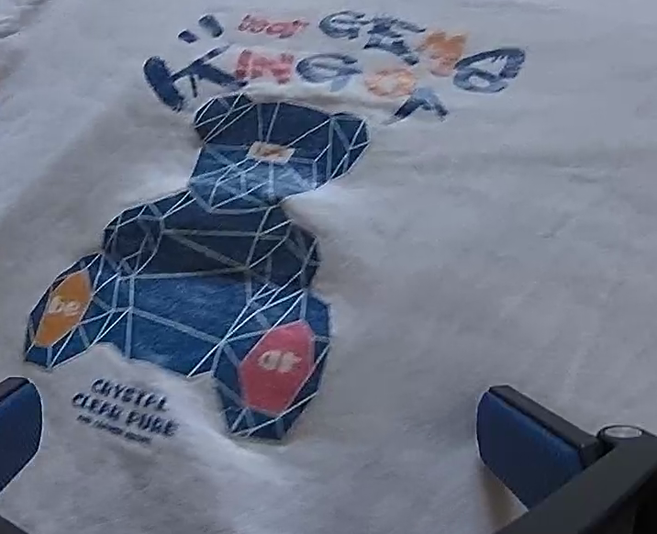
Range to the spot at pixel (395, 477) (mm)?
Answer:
Depth: 157 millimeters.
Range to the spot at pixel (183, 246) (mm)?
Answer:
Depth: 214 millimeters.
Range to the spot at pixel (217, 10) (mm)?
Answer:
Depth: 286 millimeters.
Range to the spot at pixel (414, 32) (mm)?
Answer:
Depth: 246 millimeters.
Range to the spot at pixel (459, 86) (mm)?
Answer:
Depth: 223 millimeters.
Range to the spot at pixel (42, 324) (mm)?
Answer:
Depth: 209 millimeters.
